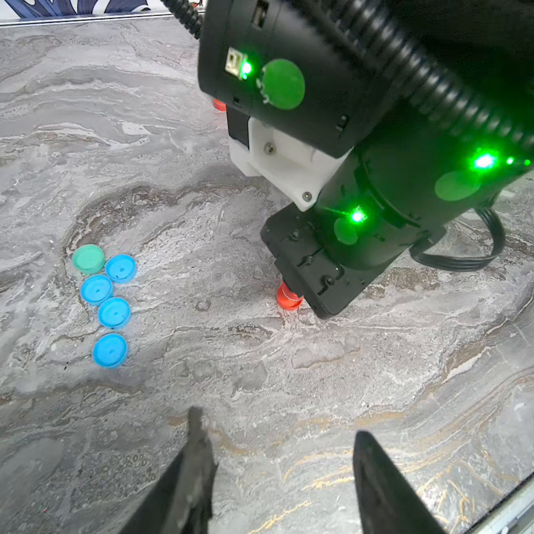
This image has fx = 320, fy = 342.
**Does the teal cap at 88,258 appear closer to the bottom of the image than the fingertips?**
no

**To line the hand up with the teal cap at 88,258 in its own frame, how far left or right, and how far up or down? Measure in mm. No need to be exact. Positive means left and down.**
(182, 39)

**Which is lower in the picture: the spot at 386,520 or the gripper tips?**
the spot at 386,520

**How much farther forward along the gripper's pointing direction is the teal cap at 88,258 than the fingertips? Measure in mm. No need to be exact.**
210

